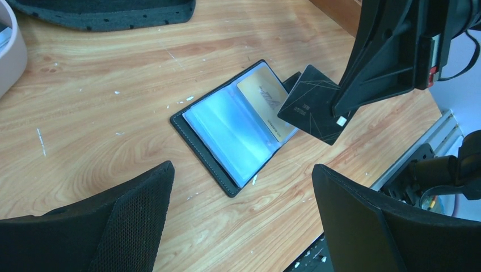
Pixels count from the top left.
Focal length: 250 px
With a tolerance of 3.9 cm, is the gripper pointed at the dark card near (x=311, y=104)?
No.
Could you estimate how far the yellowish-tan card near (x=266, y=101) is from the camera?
29.6 cm.
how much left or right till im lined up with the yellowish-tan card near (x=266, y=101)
2.5 cm to the right.
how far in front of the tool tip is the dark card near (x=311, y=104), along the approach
9.3 cm.
